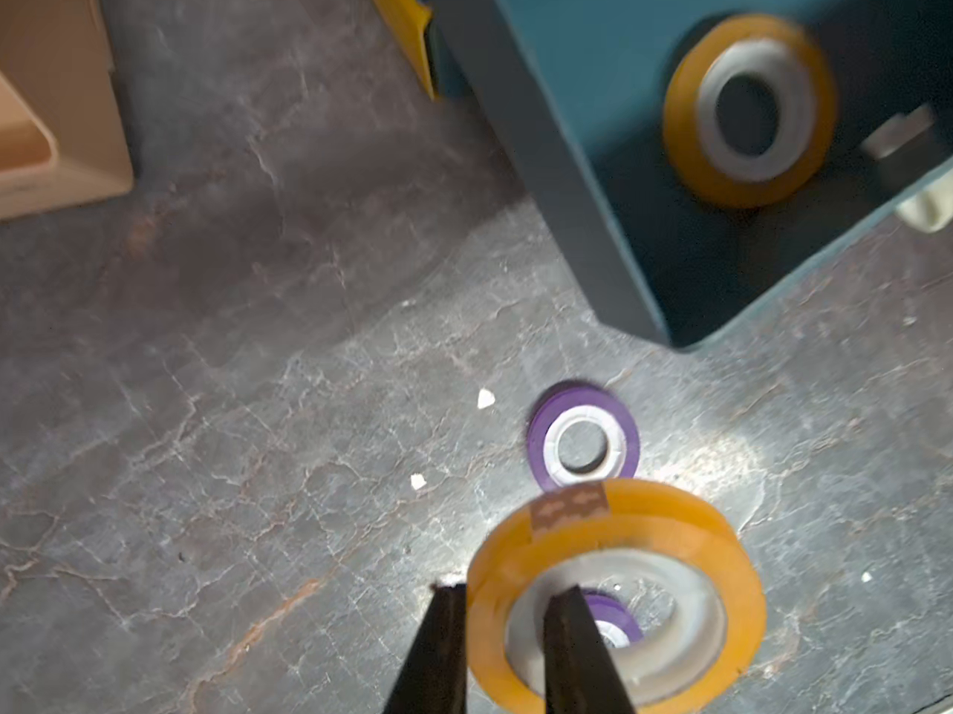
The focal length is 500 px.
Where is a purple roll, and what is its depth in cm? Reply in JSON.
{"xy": [573, 406], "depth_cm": 23.4}
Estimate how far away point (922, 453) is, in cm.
25.9
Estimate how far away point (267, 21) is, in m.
0.22
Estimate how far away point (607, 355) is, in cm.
24.3
